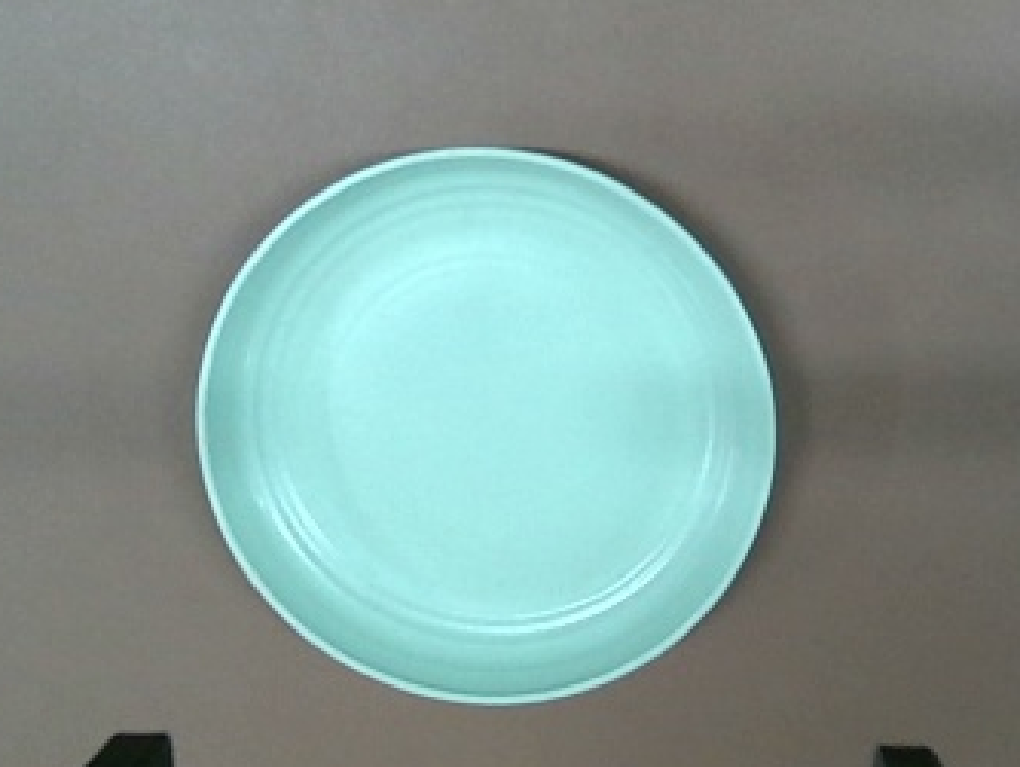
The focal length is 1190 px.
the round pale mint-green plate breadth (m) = 0.20
